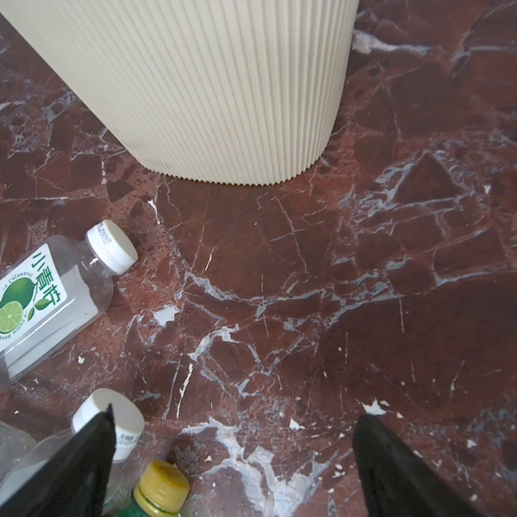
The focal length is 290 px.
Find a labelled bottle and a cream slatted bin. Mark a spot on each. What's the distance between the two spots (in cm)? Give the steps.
Labelled bottle: at (50, 295), depth ≈ 21.1 cm
Cream slatted bin: at (211, 81), depth ≈ 15.4 cm
Offset across the image ≈ 16.4 cm
Depth offset = 21.1 - 15.4 = 5.7 cm
Straight-line distance = sqrt(offset across the image^2 + depth offset^2) = sqrt(16.4^2 + 5.7^2) = 17.4 cm
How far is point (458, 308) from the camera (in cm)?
18.8
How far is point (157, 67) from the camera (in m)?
0.151
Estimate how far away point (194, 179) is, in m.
0.266
